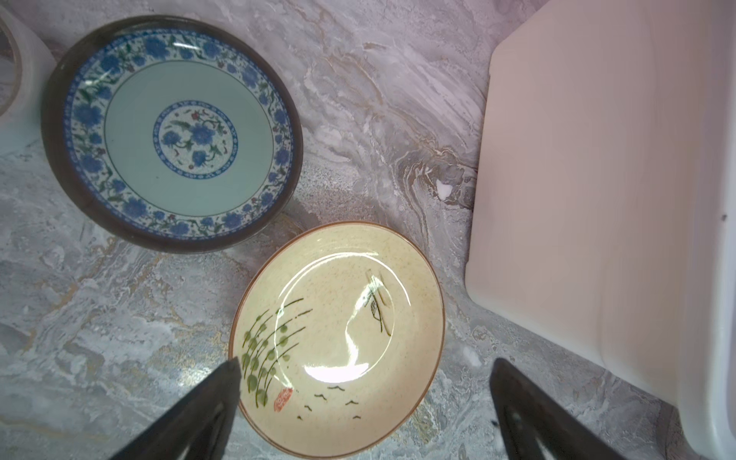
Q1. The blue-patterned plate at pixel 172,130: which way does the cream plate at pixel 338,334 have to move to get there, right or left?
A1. left

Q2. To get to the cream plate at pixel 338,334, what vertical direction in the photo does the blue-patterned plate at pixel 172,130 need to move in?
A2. down

